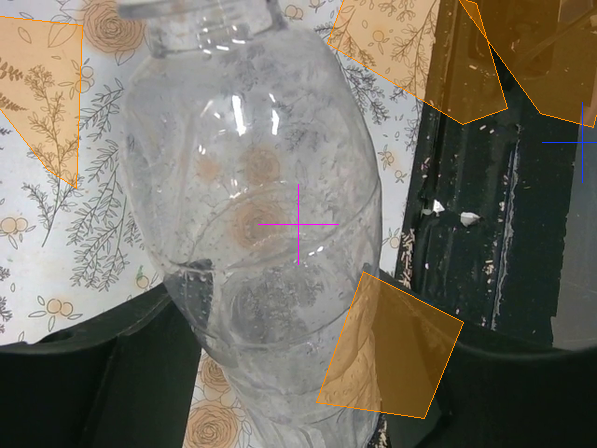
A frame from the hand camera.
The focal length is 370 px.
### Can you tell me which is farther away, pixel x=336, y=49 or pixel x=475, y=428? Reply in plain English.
As for pixel x=336, y=49 and pixel x=475, y=428, the farther away is pixel x=336, y=49.

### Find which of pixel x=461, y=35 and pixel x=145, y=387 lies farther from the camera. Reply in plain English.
In terms of distance to the camera, between pixel x=461, y=35 and pixel x=145, y=387 the larger belongs to pixel x=461, y=35.

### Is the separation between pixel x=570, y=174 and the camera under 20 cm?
nope

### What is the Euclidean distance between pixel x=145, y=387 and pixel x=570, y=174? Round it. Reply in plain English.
From pixel x=145, y=387 to pixel x=570, y=174 it is 35 cm.

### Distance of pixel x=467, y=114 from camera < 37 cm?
yep

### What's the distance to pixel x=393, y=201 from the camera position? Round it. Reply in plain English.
From the viewpoint of this photo, pixel x=393, y=201 is 28 cm away.

